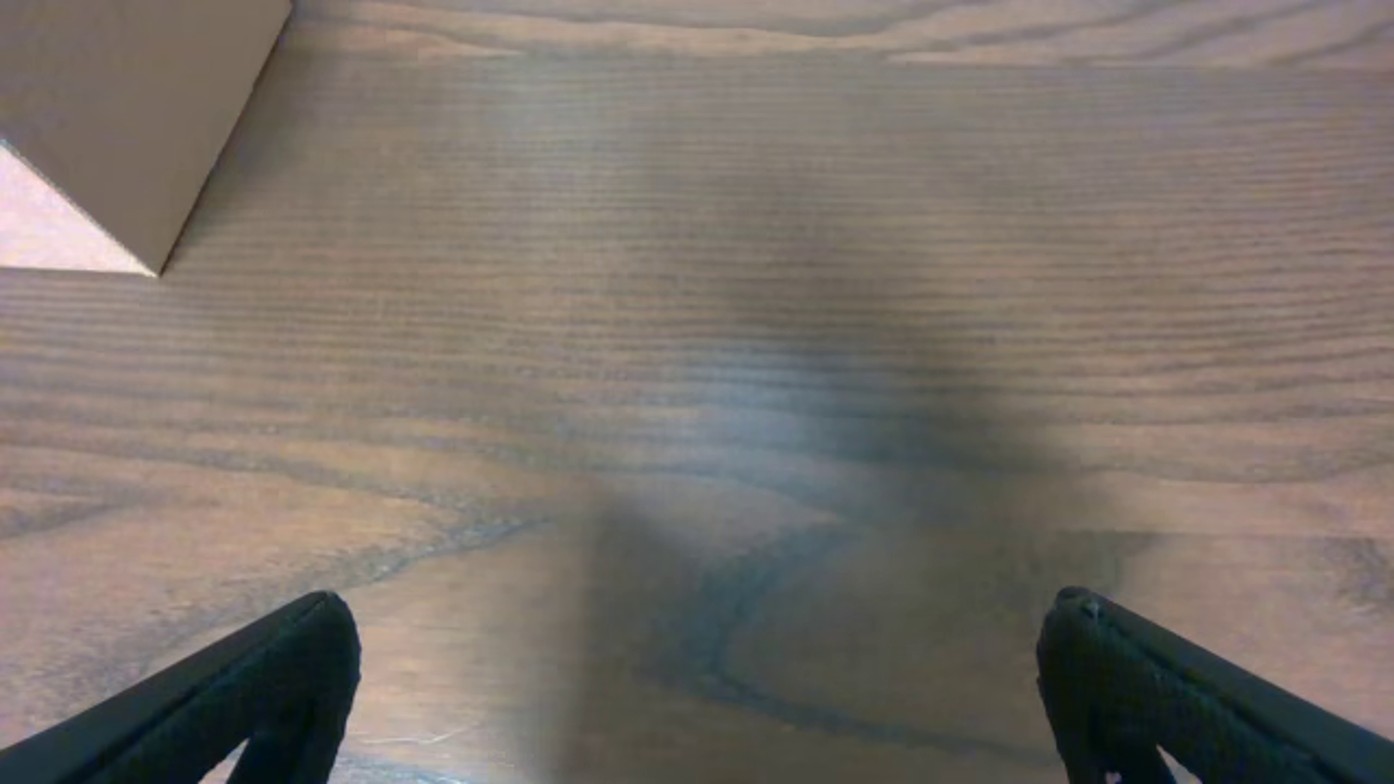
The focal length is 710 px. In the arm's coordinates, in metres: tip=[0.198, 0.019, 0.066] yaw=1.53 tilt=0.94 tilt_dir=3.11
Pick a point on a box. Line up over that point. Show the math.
Box: pixel (127, 72)
Going straight down, the gripper lands at: (694, 704)
Gap right in the picture: about -0.165 m
Gap up in the picture: about 0.160 m
Picture right, in the arm's axes = (cos(yaw), sin(yaw)) = (cos(1.53), sin(1.53)) = (0.041, 0.999)
Picture up, in the arm's axes = (-sin(yaw), cos(yaw)) = (-0.999, 0.041)
Move = gap right * picture right + gap up * picture up = -0.165 * (0.041, 0.999) + 0.160 * (-0.999, 0.041) = (-0.167, -0.158) m
New position = tip + move = (0.198, 0.019) + (-0.167, -0.158) = (0.031, -0.139) m
Distance to move = sqrt((-0.167)^2 + (-0.158)^2) = 0.230 m
Lined up to begin with (within 0.02 m)? 0.230 >= 0.02, so no
